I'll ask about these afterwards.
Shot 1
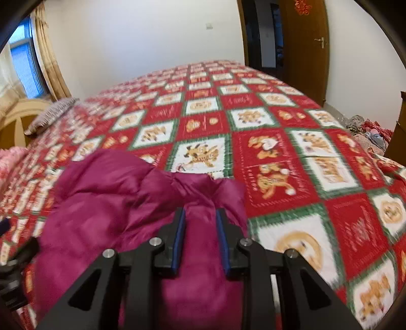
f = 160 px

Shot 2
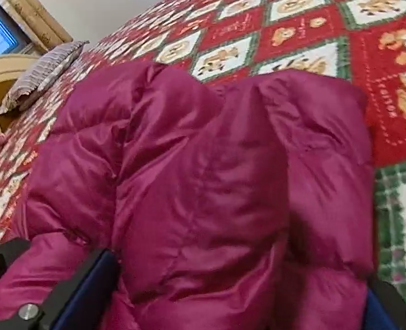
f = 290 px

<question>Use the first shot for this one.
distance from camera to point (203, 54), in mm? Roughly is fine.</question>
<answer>1487 millimeters or so.</answer>
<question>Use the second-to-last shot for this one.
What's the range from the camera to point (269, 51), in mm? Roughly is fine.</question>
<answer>2447 millimeters or so.</answer>
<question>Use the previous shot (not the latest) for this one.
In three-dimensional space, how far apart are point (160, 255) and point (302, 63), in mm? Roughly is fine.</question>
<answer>Roughly 2386 millimeters in a straight line.</answer>
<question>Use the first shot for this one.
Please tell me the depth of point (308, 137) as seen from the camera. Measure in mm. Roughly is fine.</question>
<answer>It's about 201 millimeters away.</answer>
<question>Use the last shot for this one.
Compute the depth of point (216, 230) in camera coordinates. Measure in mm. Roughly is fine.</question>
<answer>Roughly 73 millimeters.</answer>
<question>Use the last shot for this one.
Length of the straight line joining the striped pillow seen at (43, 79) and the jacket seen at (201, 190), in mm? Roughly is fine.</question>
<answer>About 1510 millimeters apart.</answer>
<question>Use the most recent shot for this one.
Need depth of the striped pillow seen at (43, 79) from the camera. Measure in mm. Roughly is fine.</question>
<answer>Maybe 1269 millimeters.</answer>
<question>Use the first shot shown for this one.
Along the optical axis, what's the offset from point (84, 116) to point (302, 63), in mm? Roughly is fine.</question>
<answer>Point (302, 63) is farther by 770 millimeters.</answer>
